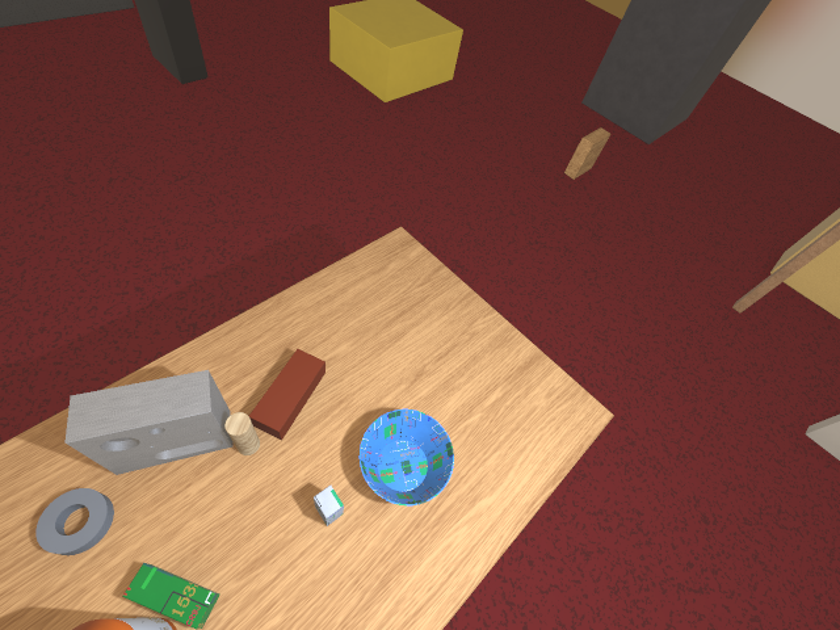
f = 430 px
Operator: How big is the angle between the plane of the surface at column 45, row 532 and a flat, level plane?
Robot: 0 degrees
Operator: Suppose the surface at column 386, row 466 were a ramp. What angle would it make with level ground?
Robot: 0 degrees
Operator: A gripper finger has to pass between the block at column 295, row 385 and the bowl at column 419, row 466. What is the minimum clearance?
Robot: 4.0 inches
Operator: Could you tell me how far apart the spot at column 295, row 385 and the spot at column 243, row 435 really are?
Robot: 4.1 inches
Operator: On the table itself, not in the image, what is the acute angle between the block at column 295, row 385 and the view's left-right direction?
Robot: 67 degrees
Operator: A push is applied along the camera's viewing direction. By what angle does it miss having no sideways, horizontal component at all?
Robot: 36 degrees
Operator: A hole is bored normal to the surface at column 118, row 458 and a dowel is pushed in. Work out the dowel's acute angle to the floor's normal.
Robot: 90 degrees
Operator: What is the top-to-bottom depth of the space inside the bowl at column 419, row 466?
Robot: 1.9 inches
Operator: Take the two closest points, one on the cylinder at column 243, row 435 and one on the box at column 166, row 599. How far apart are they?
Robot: 5.5 inches
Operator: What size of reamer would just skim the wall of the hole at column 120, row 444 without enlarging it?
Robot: 1.4 inches
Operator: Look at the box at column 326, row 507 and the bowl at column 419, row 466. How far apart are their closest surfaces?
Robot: 1.4 inches
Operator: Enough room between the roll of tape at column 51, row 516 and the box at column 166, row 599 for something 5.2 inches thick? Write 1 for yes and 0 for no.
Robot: 0
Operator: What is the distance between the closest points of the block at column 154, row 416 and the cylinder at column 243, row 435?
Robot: 0.2 inches
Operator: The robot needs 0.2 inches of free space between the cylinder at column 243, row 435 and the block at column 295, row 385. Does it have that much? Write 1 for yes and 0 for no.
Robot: 1
